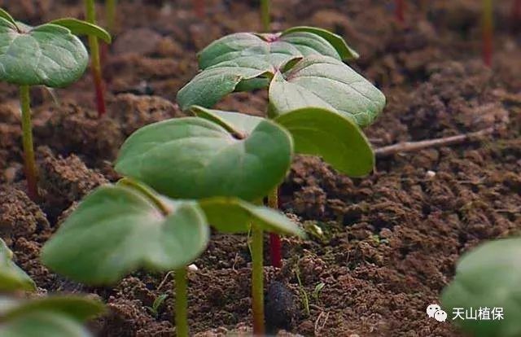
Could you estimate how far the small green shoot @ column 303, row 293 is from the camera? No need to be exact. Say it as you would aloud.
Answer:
forty-one centimetres
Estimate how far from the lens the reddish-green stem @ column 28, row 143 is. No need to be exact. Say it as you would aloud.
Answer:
forty-four centimetres
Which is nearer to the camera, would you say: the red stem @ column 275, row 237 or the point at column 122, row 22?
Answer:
the red stem @ column 275, row 237
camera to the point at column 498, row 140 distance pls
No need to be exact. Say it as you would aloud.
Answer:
fifty centimetres
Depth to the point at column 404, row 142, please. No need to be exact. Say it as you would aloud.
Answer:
fifty centimetres
